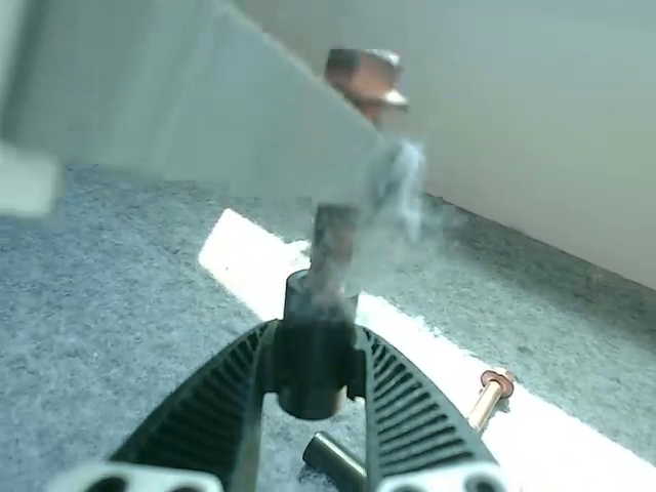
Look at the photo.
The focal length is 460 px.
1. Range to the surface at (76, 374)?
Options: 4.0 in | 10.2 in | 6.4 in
10.2 in
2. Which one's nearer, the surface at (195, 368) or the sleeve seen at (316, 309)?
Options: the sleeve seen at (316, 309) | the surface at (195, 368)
the sleeve seen at (316, 309)
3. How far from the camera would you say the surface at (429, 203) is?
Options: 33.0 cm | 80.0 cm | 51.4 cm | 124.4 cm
51.4 cm
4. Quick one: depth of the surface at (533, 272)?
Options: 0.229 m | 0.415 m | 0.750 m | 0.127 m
0.415 m
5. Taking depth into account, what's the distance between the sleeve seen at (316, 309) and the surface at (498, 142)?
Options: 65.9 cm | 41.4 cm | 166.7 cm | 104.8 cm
41.4 cm
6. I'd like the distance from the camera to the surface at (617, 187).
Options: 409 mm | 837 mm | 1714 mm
409 mm
